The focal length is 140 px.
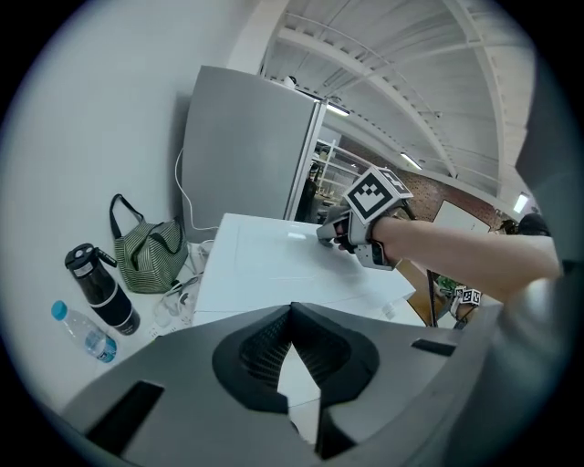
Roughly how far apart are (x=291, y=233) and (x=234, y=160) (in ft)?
1.422

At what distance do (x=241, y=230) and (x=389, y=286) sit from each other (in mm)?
317

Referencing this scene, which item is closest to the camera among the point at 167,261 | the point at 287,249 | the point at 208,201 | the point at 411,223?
the point at 411,223

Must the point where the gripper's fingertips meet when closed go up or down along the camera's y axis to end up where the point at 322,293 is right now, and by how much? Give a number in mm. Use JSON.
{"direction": "down", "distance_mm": 38}

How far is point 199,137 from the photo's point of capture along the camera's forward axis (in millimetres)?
423

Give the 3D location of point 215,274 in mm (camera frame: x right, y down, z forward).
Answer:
(-102, 59, 165)

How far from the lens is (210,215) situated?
0.568 meters

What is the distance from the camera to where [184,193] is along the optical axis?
48.9 cm

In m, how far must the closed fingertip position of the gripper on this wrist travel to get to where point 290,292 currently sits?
0.071

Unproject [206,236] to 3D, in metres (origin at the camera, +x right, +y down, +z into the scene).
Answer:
(-0.411, 0.032, 0.598)

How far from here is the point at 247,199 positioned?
60.3 centimetres

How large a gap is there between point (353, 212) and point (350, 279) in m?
0.120

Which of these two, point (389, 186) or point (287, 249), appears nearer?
point (389, 186)

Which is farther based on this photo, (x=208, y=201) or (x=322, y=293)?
(x=208, y=201)

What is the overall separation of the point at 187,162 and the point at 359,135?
155.43 inches

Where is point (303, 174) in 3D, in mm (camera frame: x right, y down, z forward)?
(53, -268, 636)

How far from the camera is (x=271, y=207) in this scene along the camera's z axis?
65.9 centimetres

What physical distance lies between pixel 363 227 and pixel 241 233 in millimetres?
226

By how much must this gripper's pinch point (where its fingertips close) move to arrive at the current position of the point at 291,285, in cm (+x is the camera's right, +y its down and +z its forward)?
(-0.9, 2.4, 7.5)

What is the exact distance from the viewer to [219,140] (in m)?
0.456

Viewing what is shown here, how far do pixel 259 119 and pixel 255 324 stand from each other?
25.92 inches

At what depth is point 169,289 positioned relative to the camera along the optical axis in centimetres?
30.0

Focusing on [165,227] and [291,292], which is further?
[165,227]

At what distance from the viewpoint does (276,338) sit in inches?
3.08

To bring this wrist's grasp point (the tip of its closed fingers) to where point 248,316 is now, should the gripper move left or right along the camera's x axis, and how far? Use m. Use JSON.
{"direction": "left", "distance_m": 0.036}

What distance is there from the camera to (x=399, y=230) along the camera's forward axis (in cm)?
18.5

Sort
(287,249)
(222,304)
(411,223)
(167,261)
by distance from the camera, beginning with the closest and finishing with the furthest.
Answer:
(222,304) < (411,223) < (287,249) < (167,261)
